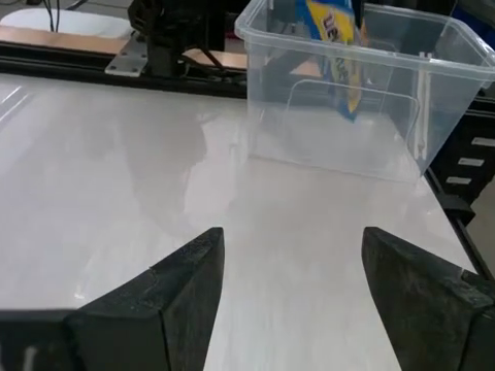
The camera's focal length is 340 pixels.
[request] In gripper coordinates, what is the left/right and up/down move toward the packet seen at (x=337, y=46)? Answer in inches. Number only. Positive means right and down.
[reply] 2.1, -2.9
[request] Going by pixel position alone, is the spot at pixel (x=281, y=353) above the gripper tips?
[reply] no
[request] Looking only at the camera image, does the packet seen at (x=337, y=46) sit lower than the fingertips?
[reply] no
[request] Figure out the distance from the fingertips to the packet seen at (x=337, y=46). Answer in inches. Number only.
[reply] 9.5
